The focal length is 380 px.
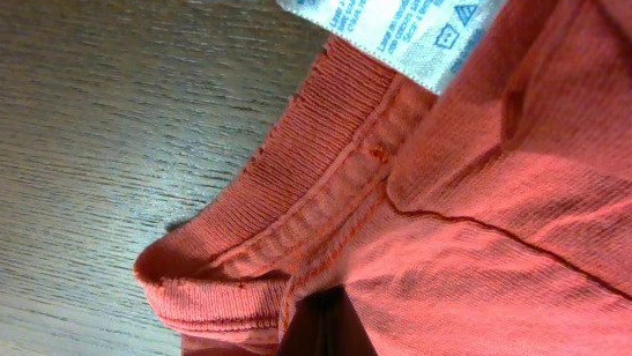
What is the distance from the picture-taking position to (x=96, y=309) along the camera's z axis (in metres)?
0.134

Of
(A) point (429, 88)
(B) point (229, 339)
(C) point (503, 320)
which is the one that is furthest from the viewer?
(B) point (229, 339)

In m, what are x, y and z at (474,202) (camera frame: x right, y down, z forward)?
(0.030, 0.005, 0.070)

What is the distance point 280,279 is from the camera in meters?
0.097

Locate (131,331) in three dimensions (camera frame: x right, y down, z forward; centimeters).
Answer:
(-6.5, 5.4, 13.5)

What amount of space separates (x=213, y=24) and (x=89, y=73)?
3.4 centimetres

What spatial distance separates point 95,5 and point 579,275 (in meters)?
0.110

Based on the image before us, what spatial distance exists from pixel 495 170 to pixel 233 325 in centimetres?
7.9

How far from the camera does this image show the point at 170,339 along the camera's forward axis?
0.131 metres

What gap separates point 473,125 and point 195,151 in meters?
0.060

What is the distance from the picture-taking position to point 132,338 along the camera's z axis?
0.450ft

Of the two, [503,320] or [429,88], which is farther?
[503,320]

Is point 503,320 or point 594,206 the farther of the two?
point 503,320

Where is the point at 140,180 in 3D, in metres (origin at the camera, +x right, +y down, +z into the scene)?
(-0.045, 0.001, 0.097)

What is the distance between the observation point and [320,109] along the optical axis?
73 millimetres

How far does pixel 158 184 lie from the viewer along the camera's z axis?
0.315 ft

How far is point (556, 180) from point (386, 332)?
0.057m

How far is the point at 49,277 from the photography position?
0.434 feet

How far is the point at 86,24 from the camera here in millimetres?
79

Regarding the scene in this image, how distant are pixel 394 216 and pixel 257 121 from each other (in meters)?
0.035

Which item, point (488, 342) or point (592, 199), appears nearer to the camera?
point (592, 199)

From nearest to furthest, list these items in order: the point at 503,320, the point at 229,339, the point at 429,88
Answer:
the point at 429,88 → the point at 503,320 → the point at 229,339

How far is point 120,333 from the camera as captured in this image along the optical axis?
13.8 cm
